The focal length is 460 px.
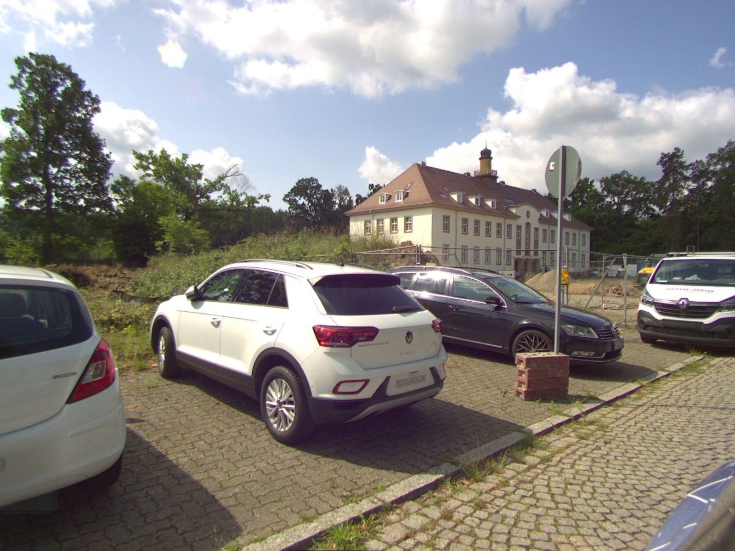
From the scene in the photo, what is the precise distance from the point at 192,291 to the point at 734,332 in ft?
32.0

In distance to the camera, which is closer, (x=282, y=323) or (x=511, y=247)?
(x=282, y=323)

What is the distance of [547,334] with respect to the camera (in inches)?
277

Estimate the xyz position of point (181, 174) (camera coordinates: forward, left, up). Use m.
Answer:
(64.00, 26.80, 14.04)

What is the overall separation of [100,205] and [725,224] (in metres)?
96.6

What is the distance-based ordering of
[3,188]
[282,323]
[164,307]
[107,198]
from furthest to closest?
[107,198] > [3,188] > [164,307] > [282,323]

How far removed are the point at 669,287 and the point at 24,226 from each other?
53.3 metres

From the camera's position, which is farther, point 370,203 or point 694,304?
point 370,203

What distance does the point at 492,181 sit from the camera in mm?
81027

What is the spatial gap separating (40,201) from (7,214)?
4030 mm

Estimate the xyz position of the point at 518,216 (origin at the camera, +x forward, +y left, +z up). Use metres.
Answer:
(73.44, -23.58, 8.88)

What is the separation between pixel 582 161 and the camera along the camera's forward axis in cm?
549

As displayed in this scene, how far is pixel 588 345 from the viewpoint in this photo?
686cm

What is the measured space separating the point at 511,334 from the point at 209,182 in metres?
66.9

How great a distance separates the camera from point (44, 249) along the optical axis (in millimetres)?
43764

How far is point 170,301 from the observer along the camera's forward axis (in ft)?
19.0

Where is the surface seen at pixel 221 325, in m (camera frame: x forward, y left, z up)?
(4.73, 1.54, -0.51)

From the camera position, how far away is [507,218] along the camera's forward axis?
71.9 metres

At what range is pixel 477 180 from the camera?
257ft

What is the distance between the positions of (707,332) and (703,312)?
1.20 ft

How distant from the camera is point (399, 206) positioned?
62.8 m

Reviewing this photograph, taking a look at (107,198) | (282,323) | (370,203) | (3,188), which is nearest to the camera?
(282,323)

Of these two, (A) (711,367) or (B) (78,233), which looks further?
(B) (78,233)
